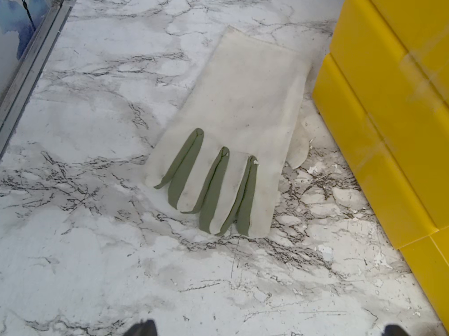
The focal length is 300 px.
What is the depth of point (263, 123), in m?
0.36
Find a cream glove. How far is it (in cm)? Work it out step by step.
Pixel: (237, 136)
Opposite edges: (182, 106), (286, 157)
Apparent size = √((286 − 182)² + (157 − 106)²) = 116 px
True size ≈ 13.9 cm
Depth = focal length × true size ÷ apparent size = 300 × 13.9 ÷ 116 = 35.9 cm
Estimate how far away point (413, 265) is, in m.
0.30
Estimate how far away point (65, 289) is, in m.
0.28
